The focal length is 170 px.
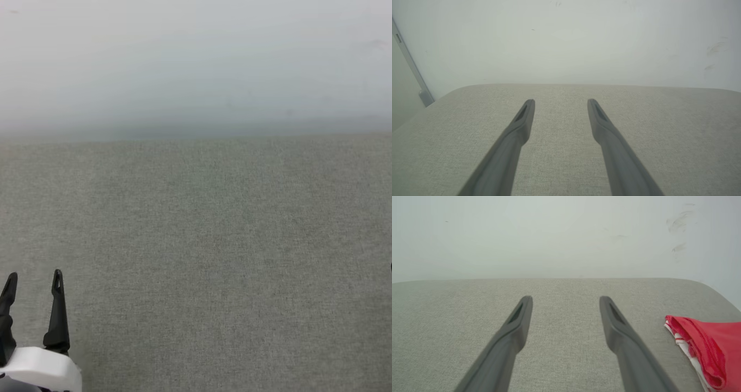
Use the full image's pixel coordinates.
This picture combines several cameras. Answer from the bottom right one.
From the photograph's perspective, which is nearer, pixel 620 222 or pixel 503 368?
pixel 503 368

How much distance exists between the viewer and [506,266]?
0.713 metres

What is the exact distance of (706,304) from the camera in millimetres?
358

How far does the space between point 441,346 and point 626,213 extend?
2.035 ft

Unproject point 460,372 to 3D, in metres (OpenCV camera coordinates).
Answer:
(-0.158, 0.117, 0.247)

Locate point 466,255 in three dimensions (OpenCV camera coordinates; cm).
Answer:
(-42.5, -16.5, 70.4)

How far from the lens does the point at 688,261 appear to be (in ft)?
2.055

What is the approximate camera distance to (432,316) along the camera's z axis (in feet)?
1.188

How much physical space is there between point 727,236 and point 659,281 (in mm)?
367

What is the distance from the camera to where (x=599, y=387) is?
0.220 metres

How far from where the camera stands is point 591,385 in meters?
0.223

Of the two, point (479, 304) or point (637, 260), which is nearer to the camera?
point (479, 304)

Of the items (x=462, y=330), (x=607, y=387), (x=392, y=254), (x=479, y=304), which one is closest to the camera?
(x=607, y=387)

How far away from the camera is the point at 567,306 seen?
0.364 metres

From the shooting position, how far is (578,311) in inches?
13.68

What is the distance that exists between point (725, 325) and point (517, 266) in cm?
66.1

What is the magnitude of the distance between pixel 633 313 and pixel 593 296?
0.319 ft
